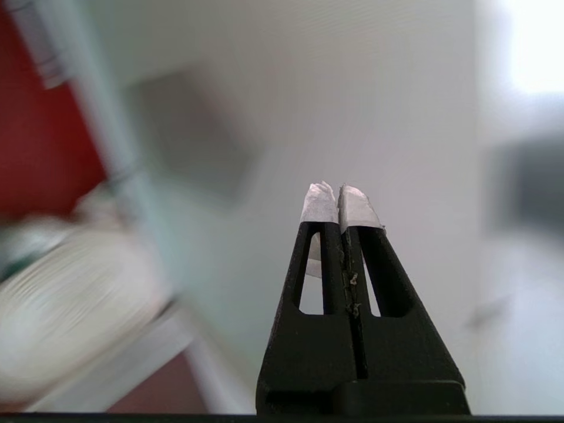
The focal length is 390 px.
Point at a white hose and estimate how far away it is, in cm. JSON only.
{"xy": [61, 305], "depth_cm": 57.8}
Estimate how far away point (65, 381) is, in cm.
56.9
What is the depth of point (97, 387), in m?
0.591
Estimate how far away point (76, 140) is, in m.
0.664
